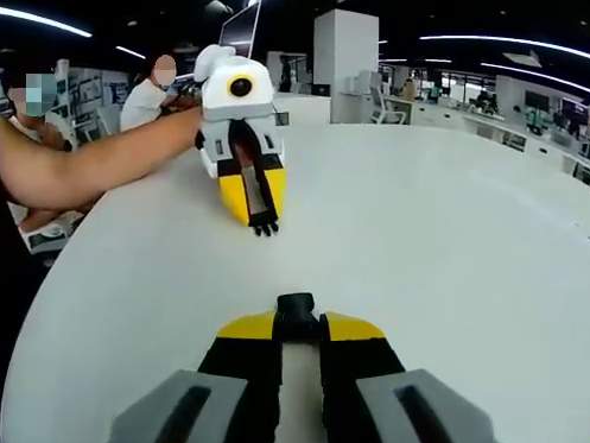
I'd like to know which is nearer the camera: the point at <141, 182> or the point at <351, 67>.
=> the point at <141, 182>
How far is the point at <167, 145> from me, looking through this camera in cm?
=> 31.1 centimetres
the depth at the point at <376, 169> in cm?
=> 35.9 centimetres
